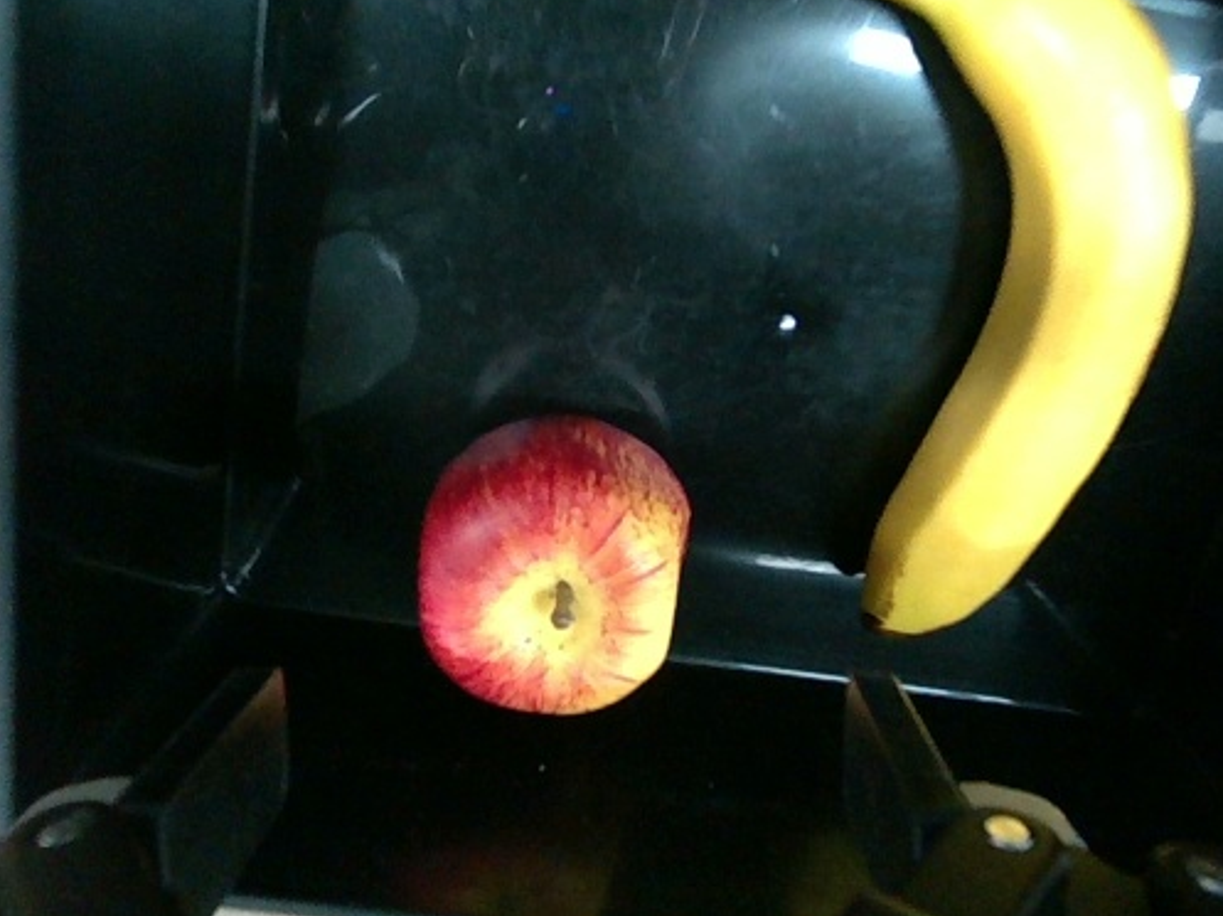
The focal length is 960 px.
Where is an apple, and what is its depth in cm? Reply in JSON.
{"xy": [554, 562], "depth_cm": 21.7}
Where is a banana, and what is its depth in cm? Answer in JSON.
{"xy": [1049, 254], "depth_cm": 23.5}
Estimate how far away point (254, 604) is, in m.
0.286
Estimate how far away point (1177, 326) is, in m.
0.273
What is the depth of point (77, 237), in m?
0.178
